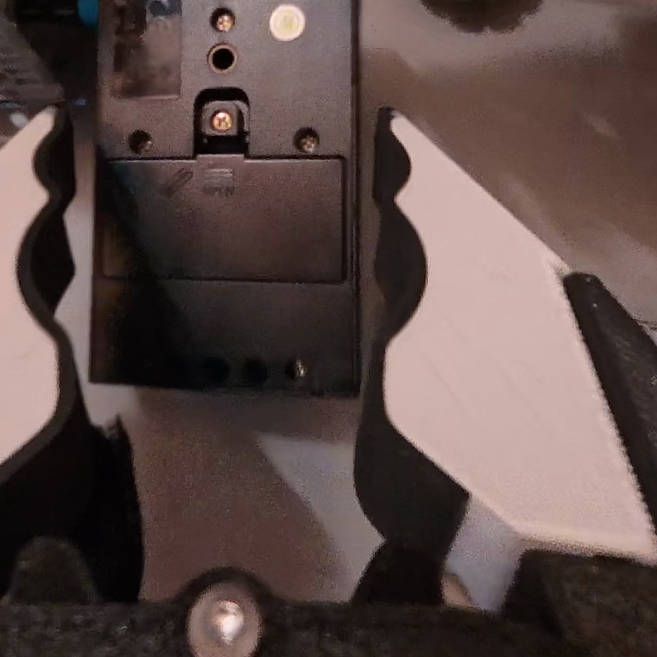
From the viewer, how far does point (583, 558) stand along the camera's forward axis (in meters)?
0.070

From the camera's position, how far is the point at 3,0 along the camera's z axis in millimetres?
127

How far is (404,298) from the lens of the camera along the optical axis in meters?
0.107

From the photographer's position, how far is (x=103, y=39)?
13.2cm

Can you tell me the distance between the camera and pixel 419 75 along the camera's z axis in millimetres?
188

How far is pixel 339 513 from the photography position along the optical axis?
0.570ft

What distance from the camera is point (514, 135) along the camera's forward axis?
0.626ft
